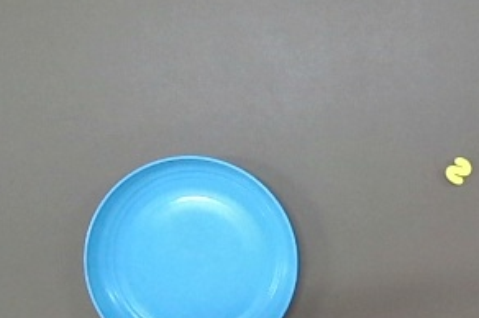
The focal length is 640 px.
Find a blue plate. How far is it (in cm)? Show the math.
Location: (189, 241)
Endpoints: (84, 261), (297, 261)
Size in pixels = 297 − 84 = 213 px
True size ≈ 19.8 cm
Depth = focal length × true size / size in pixels = 640 × 19.8 / 213 = 59.5 cm
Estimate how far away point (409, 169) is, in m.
0.61
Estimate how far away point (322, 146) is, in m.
0.61
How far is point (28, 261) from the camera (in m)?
0.61
